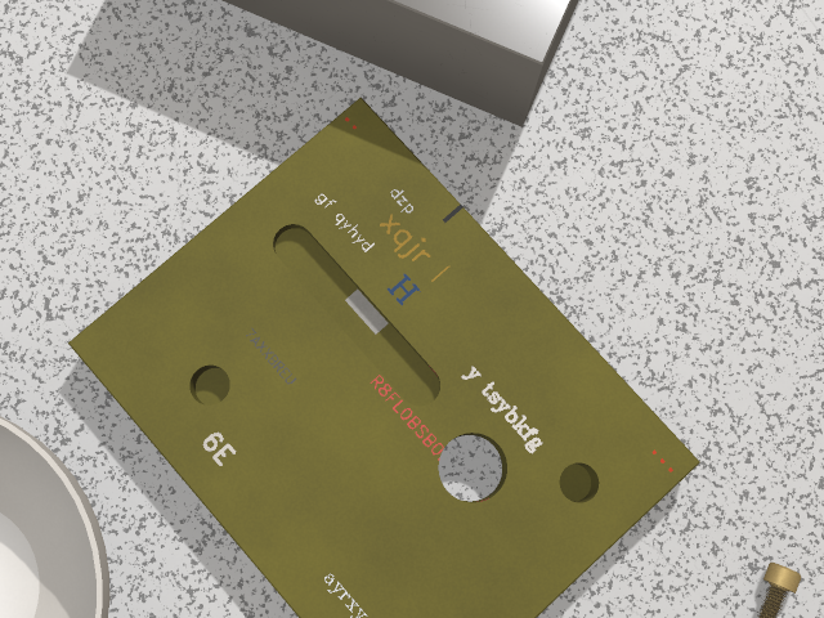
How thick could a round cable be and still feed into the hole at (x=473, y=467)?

Roughly 0.019 metres.

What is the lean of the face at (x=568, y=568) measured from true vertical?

Roughly 90 deg.

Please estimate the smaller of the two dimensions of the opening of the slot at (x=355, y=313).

Roughly 0.012 metres.

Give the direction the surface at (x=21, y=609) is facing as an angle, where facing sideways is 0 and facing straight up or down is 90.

Roughly 90 deg.

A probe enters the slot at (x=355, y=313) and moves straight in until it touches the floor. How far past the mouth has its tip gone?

Roughly 0.005 metres.

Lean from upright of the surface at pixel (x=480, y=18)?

Roughly 90 deg.

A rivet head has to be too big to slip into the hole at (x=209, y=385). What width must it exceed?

Roughly 0.012 metres.

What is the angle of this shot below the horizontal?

Roughly 80 deg.

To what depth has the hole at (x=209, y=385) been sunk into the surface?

Roughly 0.008 metres.

